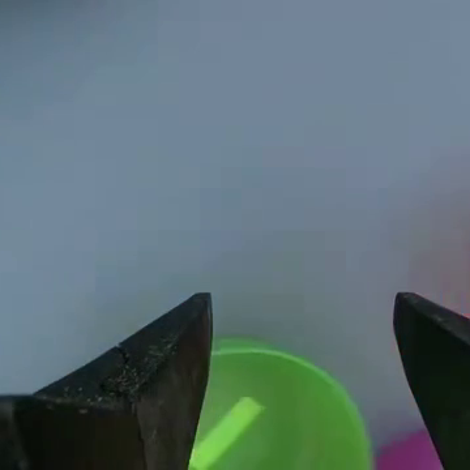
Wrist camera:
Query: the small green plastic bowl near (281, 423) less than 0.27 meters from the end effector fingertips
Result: yes
